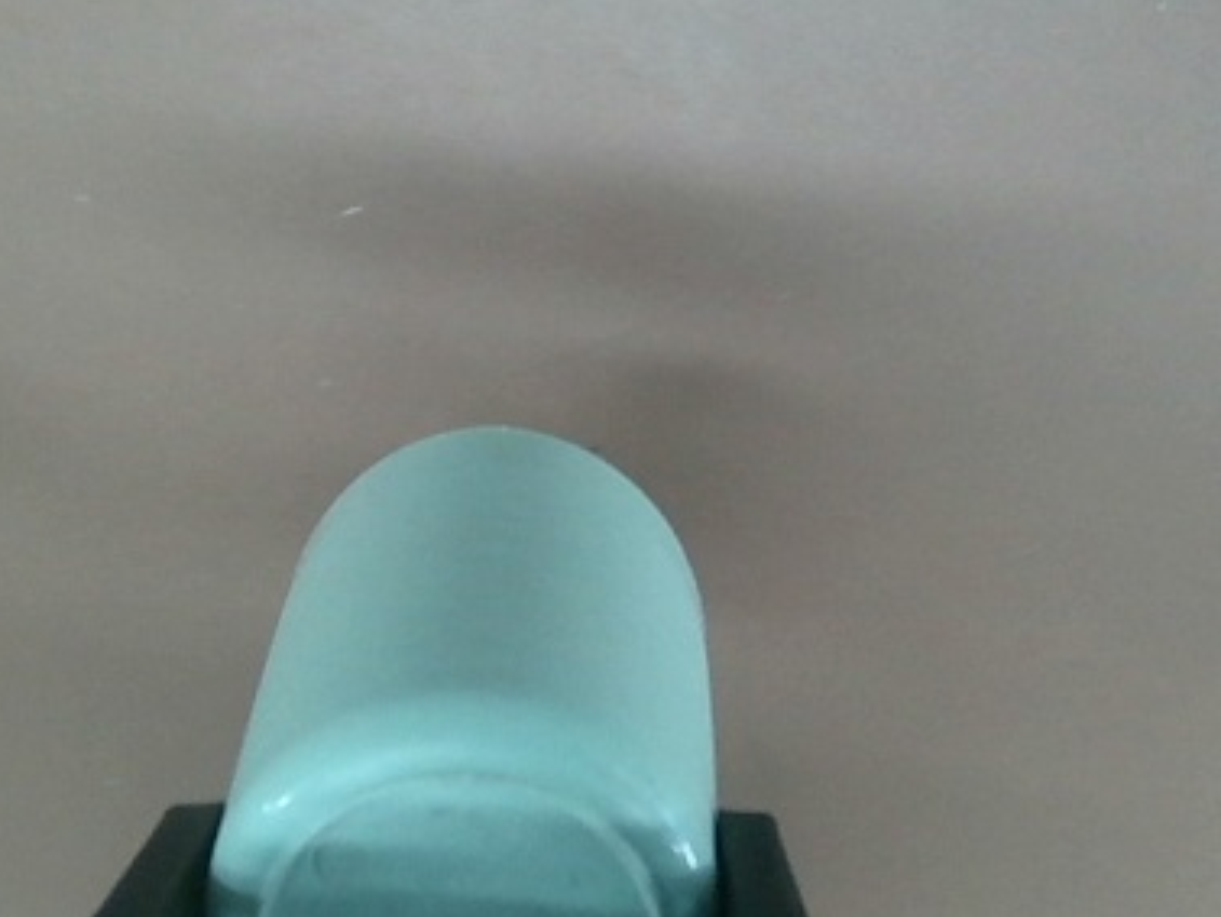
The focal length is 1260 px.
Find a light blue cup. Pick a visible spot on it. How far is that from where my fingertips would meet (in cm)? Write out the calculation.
Where the fingertips would meet: pixel (479, 873), depth ≈ 16.4 cm
Light blue cup: pixel (464, 850), depth ≈ 13.4 cm
Forward = object depth - fingertip depth = 13.4 - 16.4 = -3.0 cm
Right of the fingertips ≈ 0.0 cm
Down from the fingertips ≈ -1.3 cm
Straight-line distance = sqrt(forward^2 + right^2 + down^2) = sqrt((-3.0)^2 + 0.0^2 + (-1.3)^2) = 3.3 cm
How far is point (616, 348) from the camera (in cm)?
41.0
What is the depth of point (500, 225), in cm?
40.1
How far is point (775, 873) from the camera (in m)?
0.14
